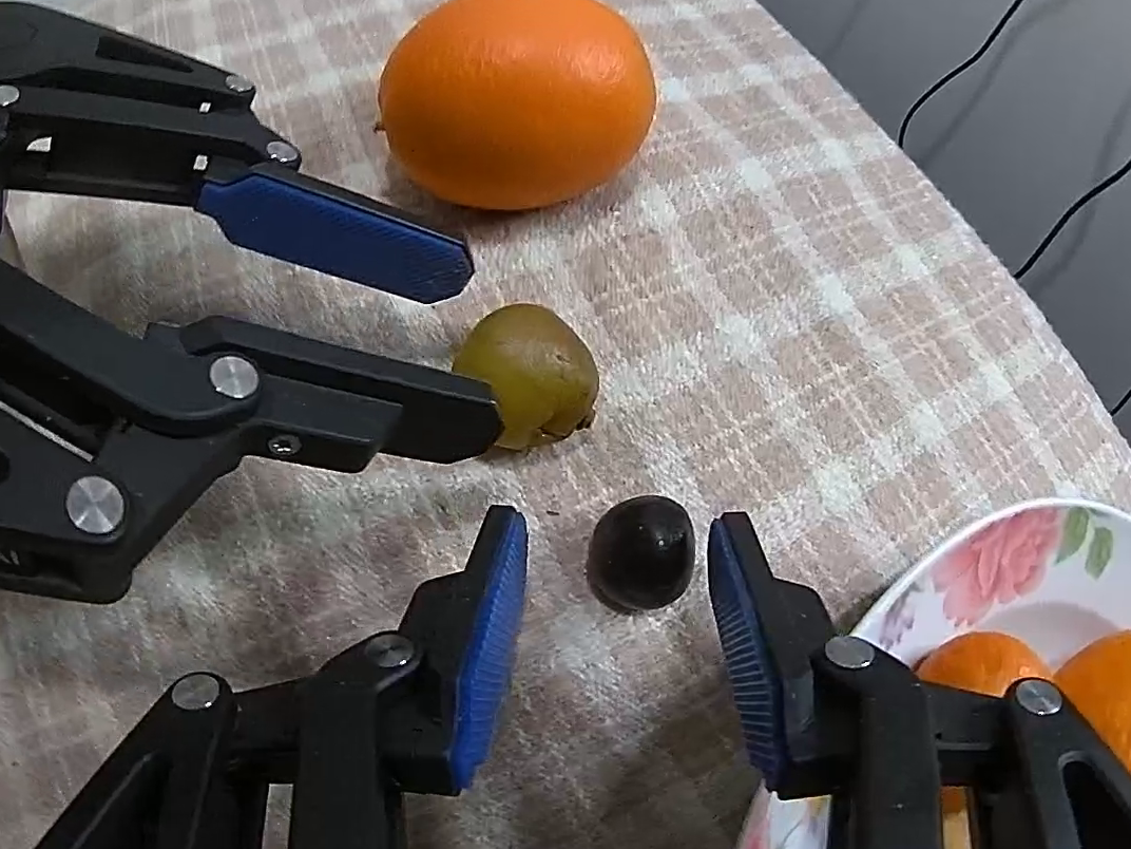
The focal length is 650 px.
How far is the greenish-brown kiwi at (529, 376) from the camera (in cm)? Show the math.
Real size ≈ 3.3 cm
Endpoints: (494, 310), (562, 439)
Size in the image = √((562 − 494)² + (439 − 310)²) = 146 px
Distance = focal length × real size / size in the image = 650 × 3.3 / 146 = 14.7 cm
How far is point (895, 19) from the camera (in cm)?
38.5
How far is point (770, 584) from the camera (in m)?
0.098
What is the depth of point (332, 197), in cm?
11.7
